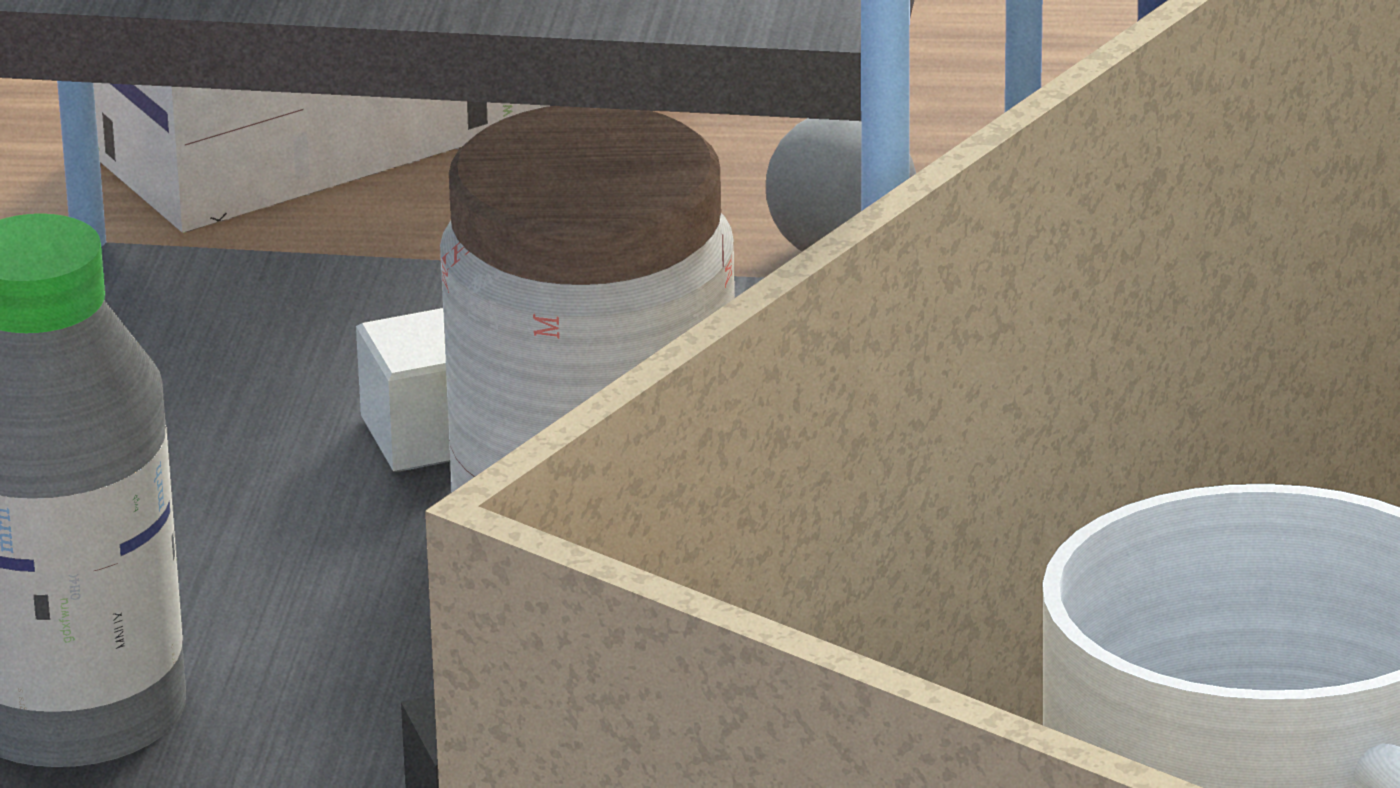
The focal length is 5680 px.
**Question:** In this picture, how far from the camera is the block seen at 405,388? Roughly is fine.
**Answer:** roughly 137 centimeters

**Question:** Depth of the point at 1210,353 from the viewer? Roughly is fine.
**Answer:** roughly 118 centimeters

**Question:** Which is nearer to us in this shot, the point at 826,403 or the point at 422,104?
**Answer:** the point at 826,403

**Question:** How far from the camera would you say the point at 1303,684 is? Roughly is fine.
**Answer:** roughly 108 centimeters

